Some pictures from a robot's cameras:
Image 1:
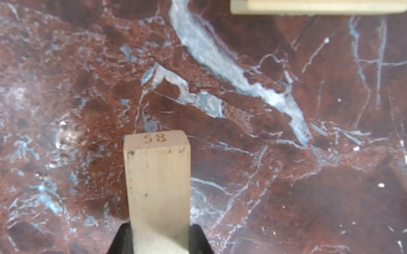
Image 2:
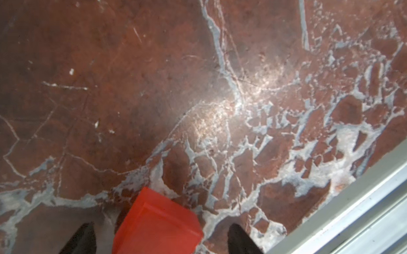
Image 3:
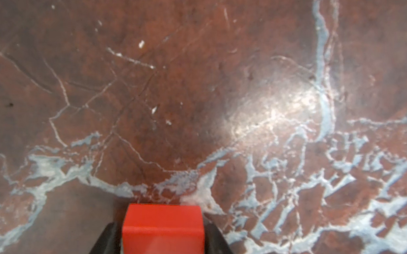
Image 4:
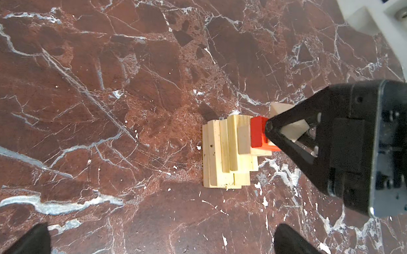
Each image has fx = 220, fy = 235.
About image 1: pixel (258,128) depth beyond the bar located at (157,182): 2.7 cm
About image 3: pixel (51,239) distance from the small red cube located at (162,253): 5.5 cm
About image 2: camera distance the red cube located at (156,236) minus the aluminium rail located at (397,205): -5.2 cm
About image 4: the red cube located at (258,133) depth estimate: 23.7 cm
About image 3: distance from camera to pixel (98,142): 8.5 cm
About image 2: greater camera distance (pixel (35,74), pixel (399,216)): pixel (399,216)
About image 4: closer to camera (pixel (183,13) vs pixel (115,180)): pixel (115,180)
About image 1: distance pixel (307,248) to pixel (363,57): 10.0 cm
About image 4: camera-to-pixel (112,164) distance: 23.6 cm
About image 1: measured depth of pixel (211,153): 10.4 cm
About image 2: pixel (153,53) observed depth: 9.2 cm
